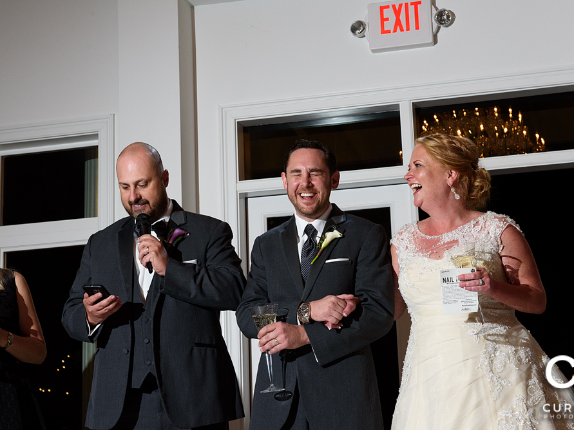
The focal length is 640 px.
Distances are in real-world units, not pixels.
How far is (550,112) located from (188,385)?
298 cm

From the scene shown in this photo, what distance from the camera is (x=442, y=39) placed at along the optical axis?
4.19 m

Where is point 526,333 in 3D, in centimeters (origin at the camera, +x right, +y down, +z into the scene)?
(94, 46, 248)

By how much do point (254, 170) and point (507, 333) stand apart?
2.44 metres

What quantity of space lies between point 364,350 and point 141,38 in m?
3.02

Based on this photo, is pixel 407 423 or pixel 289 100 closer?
pixel 407 423

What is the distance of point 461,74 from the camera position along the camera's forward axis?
4134mm

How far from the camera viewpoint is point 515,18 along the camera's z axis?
410 cm

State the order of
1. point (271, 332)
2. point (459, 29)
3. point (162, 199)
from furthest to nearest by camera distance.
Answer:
1. point (459, 29)
2. point (162, 199)
3. point (271, 332)

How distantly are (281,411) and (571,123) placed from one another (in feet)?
9.34

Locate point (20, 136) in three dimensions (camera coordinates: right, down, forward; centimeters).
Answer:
(-195, -58, 474)

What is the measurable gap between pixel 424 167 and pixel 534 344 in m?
0.83

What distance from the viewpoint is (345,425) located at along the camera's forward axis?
7.37 feet

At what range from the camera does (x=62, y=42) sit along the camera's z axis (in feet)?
15.8

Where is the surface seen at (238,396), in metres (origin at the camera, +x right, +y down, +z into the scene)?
(-0.19, 0.71, 2.53)

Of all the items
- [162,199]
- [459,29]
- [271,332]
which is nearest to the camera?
[271,332]

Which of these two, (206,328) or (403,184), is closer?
(206,328)

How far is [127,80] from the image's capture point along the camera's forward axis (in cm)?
447

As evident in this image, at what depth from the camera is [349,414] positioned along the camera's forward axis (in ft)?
7.41

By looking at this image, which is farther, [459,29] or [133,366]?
[459,29]

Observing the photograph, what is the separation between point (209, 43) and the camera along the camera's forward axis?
460 cm

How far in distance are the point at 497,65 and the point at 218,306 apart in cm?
264

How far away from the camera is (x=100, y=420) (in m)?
2.39
